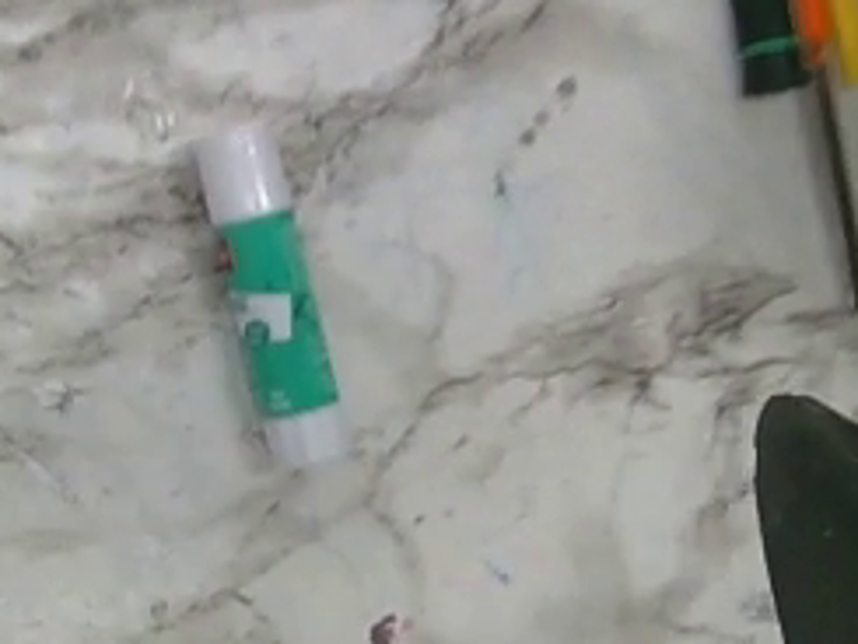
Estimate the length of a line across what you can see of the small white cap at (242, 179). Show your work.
Physical size ≈ 2.1 cm
Edges: (229, 130), (252, 214)
Size in pixels = √((252 - 229)² + (214 - 130)²) = 87 px
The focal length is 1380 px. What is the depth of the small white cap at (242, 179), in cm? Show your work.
Depth = focal length × physical size / size in pixels = 1380 × 2.1 / 87 = 33.3 cm
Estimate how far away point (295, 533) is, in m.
0.340
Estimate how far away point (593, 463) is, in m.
0.385
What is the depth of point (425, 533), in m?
0.358
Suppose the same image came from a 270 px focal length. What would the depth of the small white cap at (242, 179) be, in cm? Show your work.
Depth = focal length × physical size / size in pixels = 270 × 2.1 / 87 = 6.5 cm
